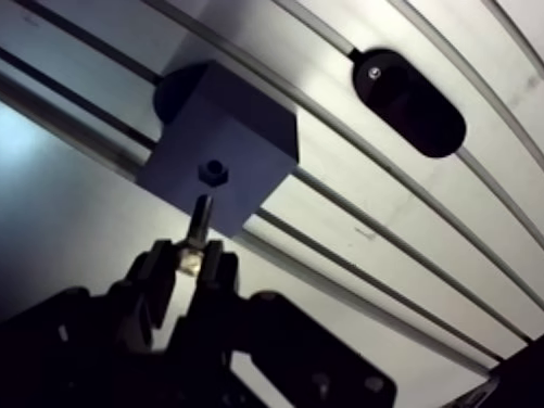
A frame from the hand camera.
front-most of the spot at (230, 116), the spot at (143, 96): The spot at (230, 116).
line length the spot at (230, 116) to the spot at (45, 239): 25cm.
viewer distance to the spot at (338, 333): 43cm.
